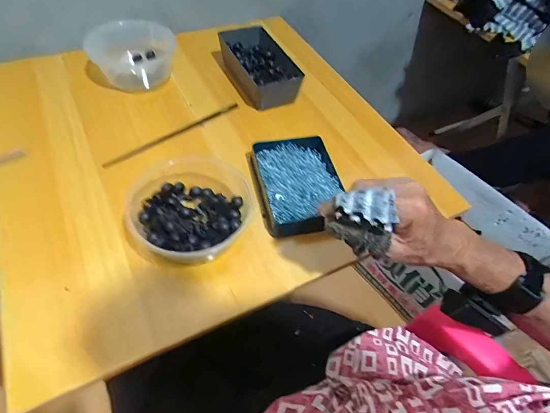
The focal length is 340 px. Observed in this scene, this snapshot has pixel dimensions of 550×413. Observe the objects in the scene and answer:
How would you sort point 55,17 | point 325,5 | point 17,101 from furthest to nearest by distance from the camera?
point 325,5
point 55,17
point 17,101

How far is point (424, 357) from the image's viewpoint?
37.6 cm

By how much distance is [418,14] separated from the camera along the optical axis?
93.7cm

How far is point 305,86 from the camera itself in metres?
0.64

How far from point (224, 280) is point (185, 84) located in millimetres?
398

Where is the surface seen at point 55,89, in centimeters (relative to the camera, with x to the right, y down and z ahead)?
(-36.6, -19.4, 56.7)

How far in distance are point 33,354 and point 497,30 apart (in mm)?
1078

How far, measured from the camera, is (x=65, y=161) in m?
0.48

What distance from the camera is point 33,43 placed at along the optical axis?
66.3 centimetres

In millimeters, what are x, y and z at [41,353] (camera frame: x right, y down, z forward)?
(-229, 145, 322)

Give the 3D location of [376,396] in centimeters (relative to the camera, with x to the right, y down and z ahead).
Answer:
(8.5, 15.8, 27.6)

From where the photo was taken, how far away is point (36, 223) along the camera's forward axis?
0.41 metres

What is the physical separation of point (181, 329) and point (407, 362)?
0.24m

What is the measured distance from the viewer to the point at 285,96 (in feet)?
1.89

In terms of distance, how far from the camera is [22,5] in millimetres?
629

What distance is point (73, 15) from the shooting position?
0.65 m

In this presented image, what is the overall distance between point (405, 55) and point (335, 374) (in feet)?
3.29

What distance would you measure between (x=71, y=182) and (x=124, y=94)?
0.663 ft

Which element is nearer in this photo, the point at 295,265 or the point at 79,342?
the point at 79,342

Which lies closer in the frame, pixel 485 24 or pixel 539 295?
pixel 539 295

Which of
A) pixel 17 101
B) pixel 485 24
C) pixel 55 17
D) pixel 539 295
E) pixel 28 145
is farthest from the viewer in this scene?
pixel 485 24

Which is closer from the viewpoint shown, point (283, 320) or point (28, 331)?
point (28, 331)

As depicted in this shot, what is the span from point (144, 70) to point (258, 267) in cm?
41.5
